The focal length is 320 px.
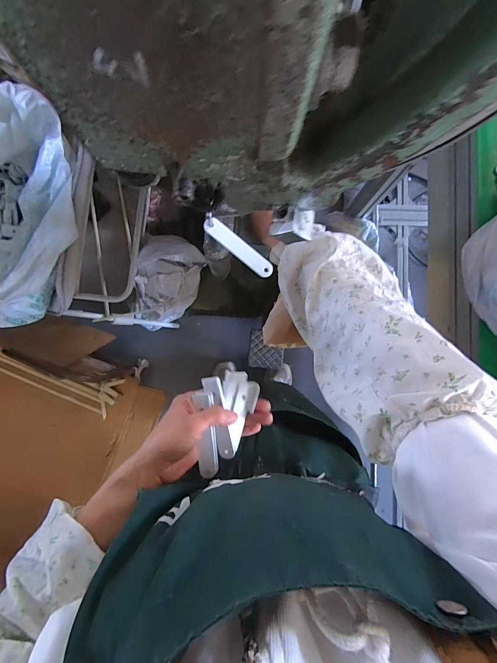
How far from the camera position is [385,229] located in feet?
4.301

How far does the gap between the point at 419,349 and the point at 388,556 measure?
0.160 meters

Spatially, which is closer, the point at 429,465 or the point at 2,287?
the point at 429,465

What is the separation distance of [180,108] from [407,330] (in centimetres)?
25.4

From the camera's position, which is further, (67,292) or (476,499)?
(67,292)

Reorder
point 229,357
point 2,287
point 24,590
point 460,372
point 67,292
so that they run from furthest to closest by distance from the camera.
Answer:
point 229,357
point 67,292
point 2,287
point 24,590
point 460,372

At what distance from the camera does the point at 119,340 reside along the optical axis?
4.290ft

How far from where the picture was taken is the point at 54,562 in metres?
0.284

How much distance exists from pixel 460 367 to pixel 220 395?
22.9 cm

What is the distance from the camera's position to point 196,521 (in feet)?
0.753

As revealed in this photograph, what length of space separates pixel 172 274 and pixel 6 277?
647 millimetres

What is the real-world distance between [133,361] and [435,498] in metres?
1.277

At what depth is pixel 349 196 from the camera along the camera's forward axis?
1.370m

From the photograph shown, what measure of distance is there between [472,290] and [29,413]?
1559 millimetres

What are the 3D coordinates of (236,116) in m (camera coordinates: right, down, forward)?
(-0.004, -0.080, 0.122)

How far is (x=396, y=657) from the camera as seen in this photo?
0.148 metres

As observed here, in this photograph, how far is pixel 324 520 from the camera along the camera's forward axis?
0.635ft

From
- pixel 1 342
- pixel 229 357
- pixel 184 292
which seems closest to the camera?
pixel 1 342

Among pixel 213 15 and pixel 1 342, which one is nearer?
pixel 213 15

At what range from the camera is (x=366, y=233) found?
4.041 ft

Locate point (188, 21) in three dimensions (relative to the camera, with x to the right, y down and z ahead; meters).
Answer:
(-0.016, -0.082, 0.086)

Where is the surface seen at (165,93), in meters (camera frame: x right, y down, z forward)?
(-0.029, -0.082, 0.112)

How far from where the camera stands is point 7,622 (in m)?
0.270
